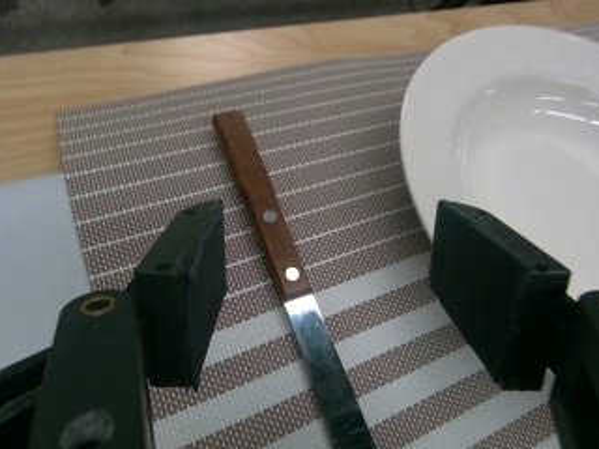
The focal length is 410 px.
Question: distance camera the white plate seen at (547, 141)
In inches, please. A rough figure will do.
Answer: 10 inches.

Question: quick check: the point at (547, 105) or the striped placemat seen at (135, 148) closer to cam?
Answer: The striped placemat seen at (135, 148).

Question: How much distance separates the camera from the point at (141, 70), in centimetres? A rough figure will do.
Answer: 25 centimetres.

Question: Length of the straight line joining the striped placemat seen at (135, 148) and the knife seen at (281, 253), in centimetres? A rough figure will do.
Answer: 9 centimetres.

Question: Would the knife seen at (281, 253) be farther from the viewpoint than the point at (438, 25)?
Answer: Nope.

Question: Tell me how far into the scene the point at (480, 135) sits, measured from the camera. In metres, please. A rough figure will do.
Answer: 0.23 metres.

